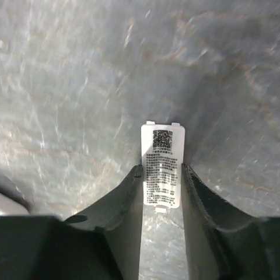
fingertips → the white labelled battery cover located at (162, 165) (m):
0.003
